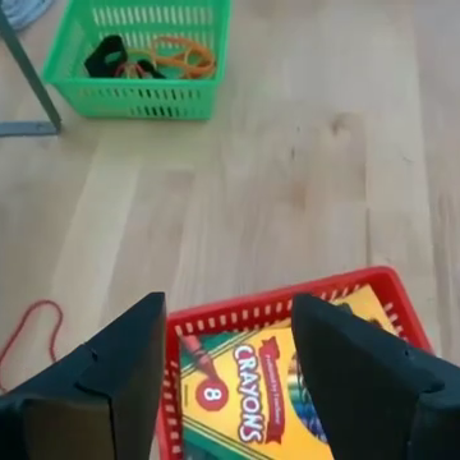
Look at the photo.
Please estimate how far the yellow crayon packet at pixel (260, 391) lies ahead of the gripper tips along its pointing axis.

approx. 8.6 cm

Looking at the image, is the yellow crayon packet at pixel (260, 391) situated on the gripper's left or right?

right

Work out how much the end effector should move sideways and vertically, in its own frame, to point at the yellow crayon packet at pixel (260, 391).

2.6 cm right and 10.2 cm down

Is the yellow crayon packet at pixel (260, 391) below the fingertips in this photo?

yes

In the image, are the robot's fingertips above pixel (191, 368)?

yes

